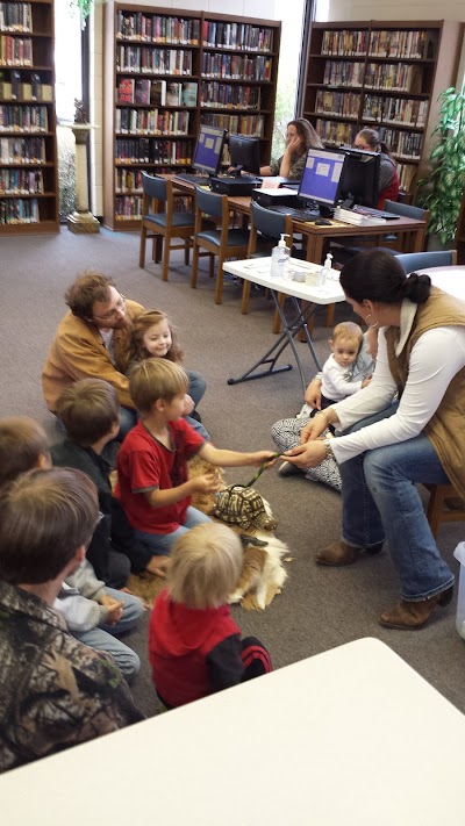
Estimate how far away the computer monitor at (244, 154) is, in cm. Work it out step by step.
Edge pixels: (237, 134), (237, 173)
Real size ≈ 31.7 cm
Size in the image = 173 - 134 = 39 px
Focal length ≈ 740 px
Distance = focal length · real size / size in the image = 740 · 31.7 / 39 = 601.5 cm
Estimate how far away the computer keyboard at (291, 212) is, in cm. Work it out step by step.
Edge pixels: (268, 208), (319, 214)
Real size ≈ 35.1 cm
Size in the image = √((319 - 268)² + (214 - 208)²) = 51 px
Distance = focal length · real size / size in the image = 740 · 35.1 / 51 = 509.3 cm
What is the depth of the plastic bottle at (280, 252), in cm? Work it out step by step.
Edge pixels: (282, 233), (280, 277)
Real size ≈ 22.8 cm
Size in the image = √((282 - 280)² + (277 - 233)²) = 44 px
Distance = focal length · real size / size in the image = 740 · 22.8 / 44 = 383.5 cm
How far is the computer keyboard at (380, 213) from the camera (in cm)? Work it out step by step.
Edge pixels: (353, 207), (400, 218)
Real size ≈ 33.1 cm
Size in the image = √((400 - 353)² + (218 - 207)²) = 48 px
Distance = focal length · real size / size in the image = 740 · 33.1 / 48 = 510.3 cm
